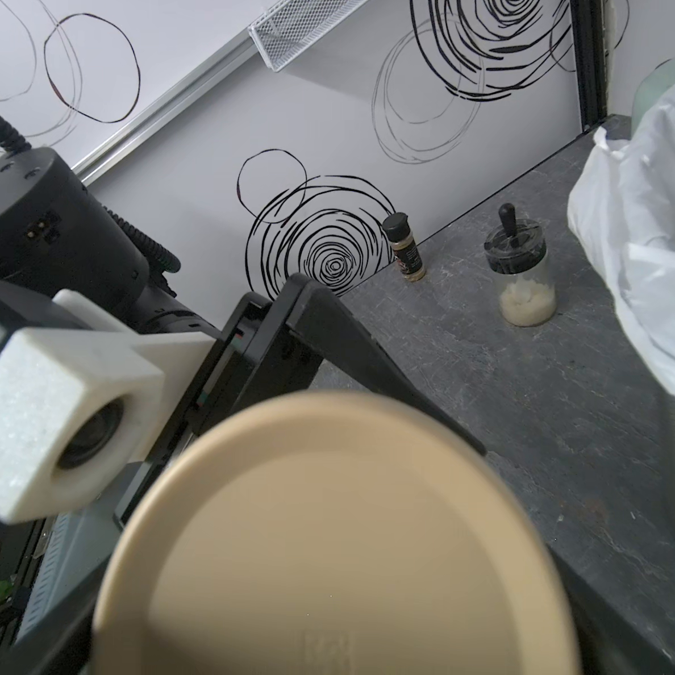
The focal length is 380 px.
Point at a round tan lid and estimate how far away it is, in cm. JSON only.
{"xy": [331, 543], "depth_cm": 6.3}
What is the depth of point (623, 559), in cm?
30.3
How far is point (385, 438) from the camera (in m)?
0.062
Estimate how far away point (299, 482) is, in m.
0.064
